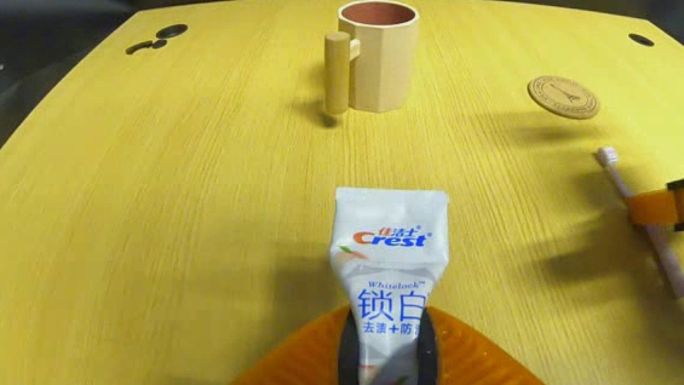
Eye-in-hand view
Please tell me whether the cup at pixel (378, 53) or the spot at pixel (573, 339) is farther from the camera.
cup at pixel (378, 53)

Find the toothpaste. Give the pixel, then the depth in inches.
(389, 268), 5.5 in

